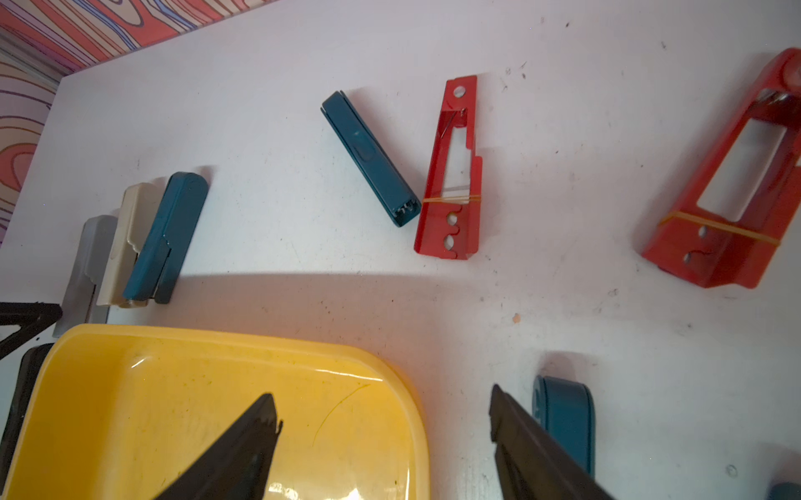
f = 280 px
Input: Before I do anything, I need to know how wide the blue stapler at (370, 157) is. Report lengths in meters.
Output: 0.025 meters
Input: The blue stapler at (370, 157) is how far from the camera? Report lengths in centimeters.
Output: Depth: 24.3 centimeters.
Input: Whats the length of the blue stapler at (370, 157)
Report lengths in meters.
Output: 0.142 meters or so.
